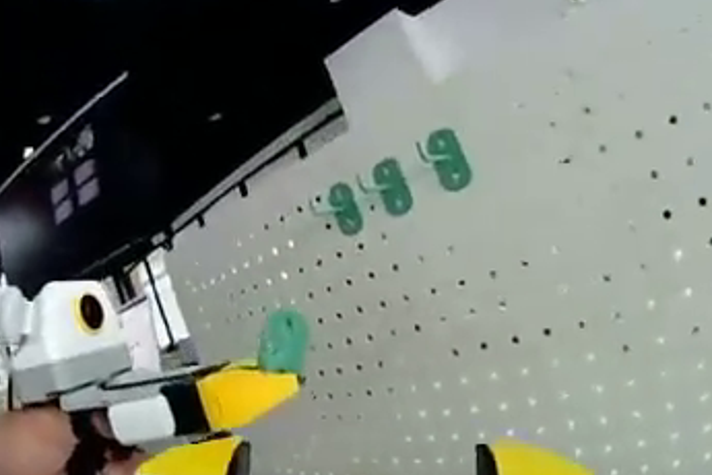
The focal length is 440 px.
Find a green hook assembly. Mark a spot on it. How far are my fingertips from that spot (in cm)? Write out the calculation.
Where the fingertips would meet: pixel (390, 418), depth: about 12.8 cm
Green hook assembly: pixel (285, 339), depth: about 20.9 cm
Ahead = object depth - fingertip depth = 20.9 - 12.8 = 8.1 cm
Right of the fingertips: about -4.5 cm
Down from the fingertips: about -0.6 cm
Straight-line distance = sqrt(ahead^2 + right^2 + down^2) = sqrt(8.1^2 + (-4.5)^2 + (-0.6)^2) = 9.3 cm
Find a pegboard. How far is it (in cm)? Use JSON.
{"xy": [640, 312], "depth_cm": 23.6}
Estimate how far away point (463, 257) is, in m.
0.310
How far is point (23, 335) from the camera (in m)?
0.198
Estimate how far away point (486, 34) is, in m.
2.585
